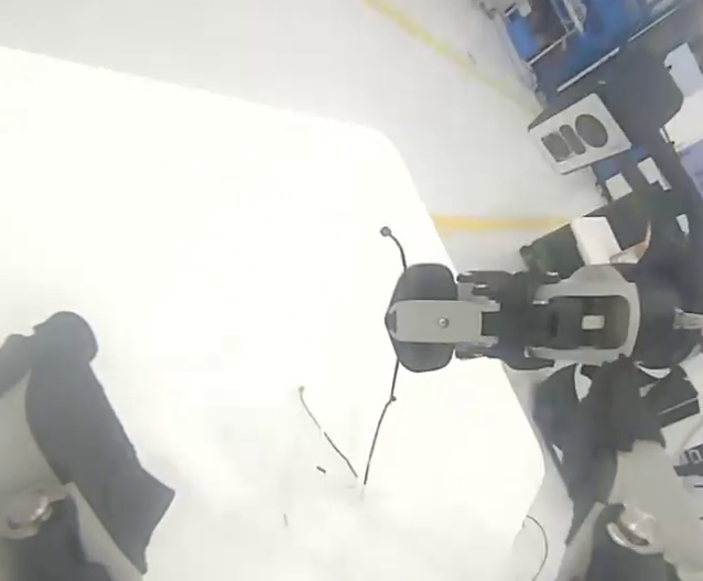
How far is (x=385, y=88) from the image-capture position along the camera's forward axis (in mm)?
2664

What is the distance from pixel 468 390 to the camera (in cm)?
65.5

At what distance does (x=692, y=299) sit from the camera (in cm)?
24.1

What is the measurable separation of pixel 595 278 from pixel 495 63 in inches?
207.04

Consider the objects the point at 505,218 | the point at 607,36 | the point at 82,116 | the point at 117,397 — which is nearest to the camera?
the point at 117,397

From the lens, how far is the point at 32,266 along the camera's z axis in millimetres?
309

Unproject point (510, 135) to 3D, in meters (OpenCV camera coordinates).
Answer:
(1.322, -1.229, 4.259)

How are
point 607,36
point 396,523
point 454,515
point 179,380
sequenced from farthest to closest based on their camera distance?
point 607,36 → point 454,515 → point 396,523 → point 179,380

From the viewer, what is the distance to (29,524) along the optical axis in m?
0.068

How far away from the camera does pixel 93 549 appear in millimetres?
70

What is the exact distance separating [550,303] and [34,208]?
12.54 inches

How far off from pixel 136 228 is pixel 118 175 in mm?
45

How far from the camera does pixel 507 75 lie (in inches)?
203.46

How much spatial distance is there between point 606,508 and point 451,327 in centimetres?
16.2

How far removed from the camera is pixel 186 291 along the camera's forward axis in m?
0.385

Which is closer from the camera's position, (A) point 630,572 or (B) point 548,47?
(A) point 630,572

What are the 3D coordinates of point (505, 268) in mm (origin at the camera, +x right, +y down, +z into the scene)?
(917, -98, 2953)

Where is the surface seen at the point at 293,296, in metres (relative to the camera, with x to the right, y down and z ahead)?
(-0.056, 0.010, 0.476)

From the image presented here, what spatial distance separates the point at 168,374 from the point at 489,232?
2857mm

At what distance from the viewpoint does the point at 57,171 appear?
353mm

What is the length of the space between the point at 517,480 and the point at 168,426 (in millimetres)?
507

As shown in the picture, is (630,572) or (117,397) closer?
(630,572)

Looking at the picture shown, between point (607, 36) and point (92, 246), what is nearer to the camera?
point (92, 246)
